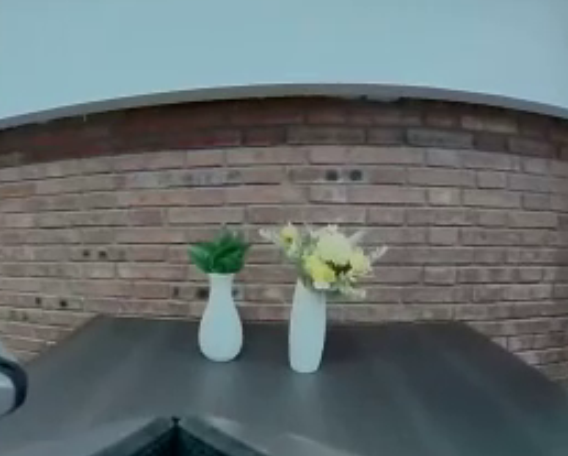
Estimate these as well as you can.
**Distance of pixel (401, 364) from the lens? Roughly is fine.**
Pixel (401, 364) sits about 0.76 meters away.

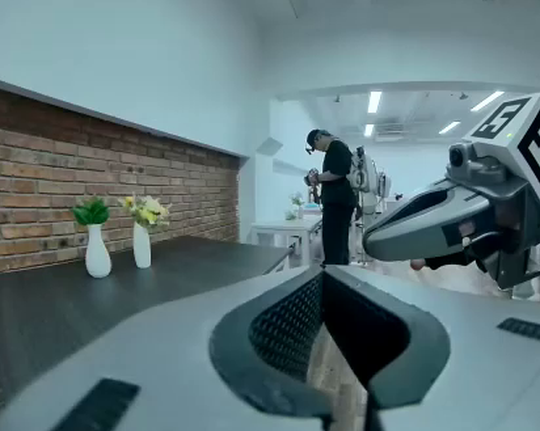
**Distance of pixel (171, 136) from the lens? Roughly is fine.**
Pixel (171, 136) sits about 1.21 meters away.

